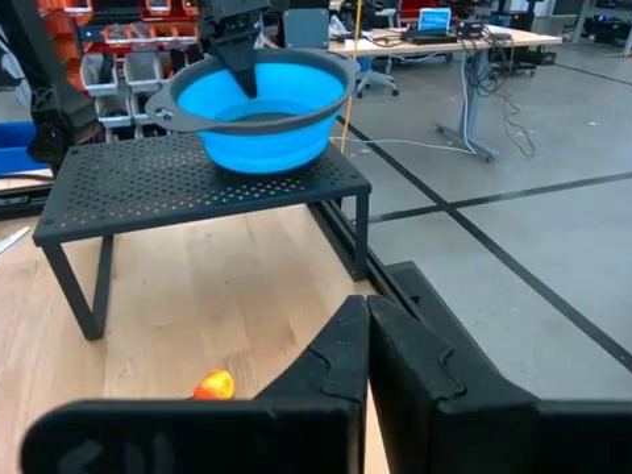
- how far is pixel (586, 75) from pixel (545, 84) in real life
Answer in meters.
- 0.66 meters.
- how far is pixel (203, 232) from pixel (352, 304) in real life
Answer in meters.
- 0.56 meters.
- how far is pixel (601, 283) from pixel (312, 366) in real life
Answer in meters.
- 2.23 meters.
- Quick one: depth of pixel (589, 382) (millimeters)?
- 1422 millimeters.
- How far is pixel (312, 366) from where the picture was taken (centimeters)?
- 7 centimeters.
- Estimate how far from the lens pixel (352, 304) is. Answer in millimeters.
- 97 millimeters.
